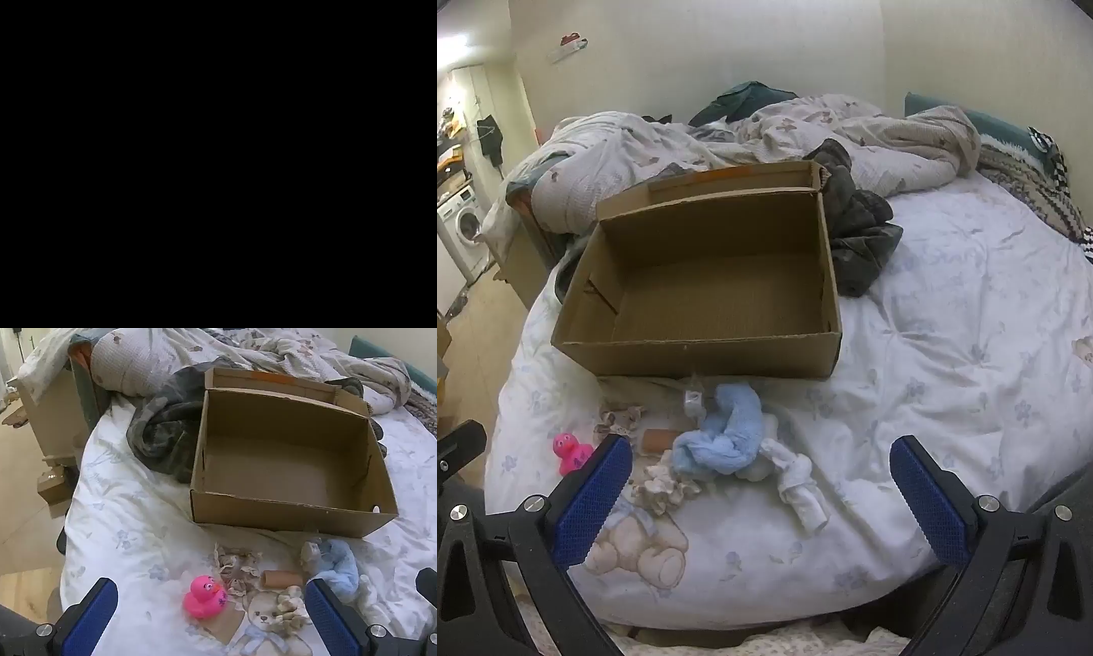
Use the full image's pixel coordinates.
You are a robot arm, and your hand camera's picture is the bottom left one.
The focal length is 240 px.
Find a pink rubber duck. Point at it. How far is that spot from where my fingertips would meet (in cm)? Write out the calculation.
Where the fingertips would meet: at (210, 573), depth ≈ 13.1 cm
Pink rubber duck: at (204, 598), depth ≈ 23.5 cm
Forward = object depth - fingertip depth = 23.5 - 13.1 = 10.4 cm
Right of the fingertips ≈ -0.7 cm
Down from the fingertips ≈ 5.5 cm
Straight-line distance = √(forward² + right² + down²) = √(10.4² + (-0.7)² + 5.5²) = 11.8 cm
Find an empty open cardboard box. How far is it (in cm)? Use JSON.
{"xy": [291, 515], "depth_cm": 28.2}
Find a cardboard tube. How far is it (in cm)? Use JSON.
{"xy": [281, 578], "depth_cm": 28.0}
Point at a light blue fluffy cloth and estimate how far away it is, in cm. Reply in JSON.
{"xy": [342, 563], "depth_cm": 26.0}
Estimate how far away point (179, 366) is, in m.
0.529
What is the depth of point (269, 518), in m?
0.298
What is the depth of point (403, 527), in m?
0.350
